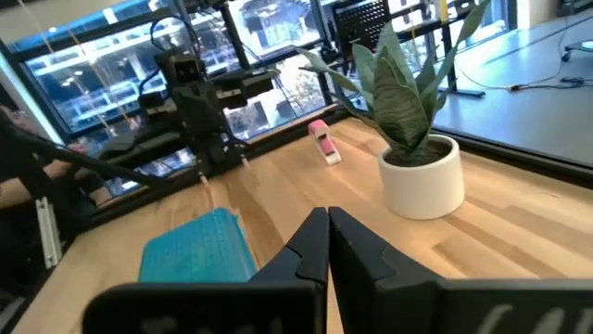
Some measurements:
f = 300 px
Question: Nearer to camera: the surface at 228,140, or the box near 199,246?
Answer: The box near 199,246

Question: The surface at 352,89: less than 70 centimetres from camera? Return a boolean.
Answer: True

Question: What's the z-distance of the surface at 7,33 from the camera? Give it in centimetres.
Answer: Approximately 274.1 centimetres

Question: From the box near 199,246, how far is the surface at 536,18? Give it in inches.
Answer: Approximately 201.0 inches

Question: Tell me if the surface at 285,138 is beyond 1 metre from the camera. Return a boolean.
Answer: False

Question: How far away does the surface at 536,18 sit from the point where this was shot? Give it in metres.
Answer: Approximately 3.824 metres

